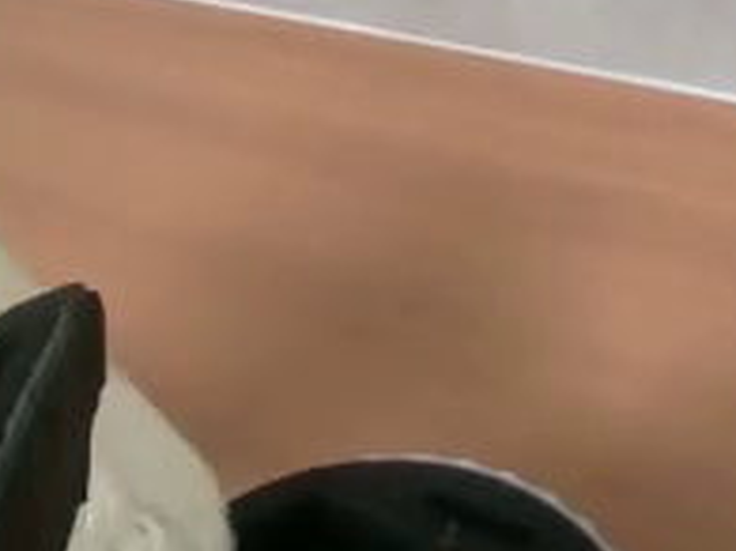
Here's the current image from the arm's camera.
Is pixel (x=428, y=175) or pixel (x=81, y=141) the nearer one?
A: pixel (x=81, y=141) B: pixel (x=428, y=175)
B

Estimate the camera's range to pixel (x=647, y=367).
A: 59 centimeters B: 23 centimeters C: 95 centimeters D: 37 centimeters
A

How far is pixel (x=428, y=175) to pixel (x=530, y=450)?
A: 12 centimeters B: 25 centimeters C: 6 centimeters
B

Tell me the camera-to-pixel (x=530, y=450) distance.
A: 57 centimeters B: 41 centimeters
A

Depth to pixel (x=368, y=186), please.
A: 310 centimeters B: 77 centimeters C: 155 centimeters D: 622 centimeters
B

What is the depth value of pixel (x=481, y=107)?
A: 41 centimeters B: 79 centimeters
B

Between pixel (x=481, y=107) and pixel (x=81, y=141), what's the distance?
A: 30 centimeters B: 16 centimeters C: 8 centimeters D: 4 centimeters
A

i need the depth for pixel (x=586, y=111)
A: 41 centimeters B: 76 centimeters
B

